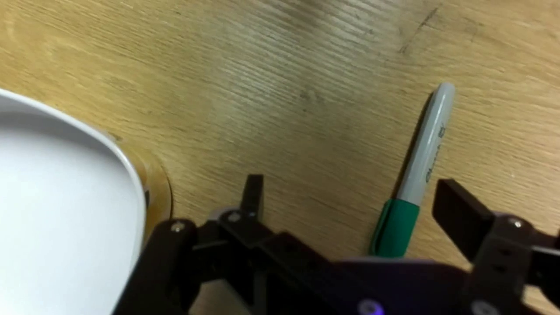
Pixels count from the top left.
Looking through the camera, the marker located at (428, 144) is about 21.0 centimetres away.
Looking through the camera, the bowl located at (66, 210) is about 22.0 centimetres away.
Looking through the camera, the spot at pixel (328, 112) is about 22.7 centimetres away.
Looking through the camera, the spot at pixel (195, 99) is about 22.7 centimetres away.
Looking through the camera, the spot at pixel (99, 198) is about 22.0 centimetres away.
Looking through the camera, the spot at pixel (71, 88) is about 22.6 centimetres away.
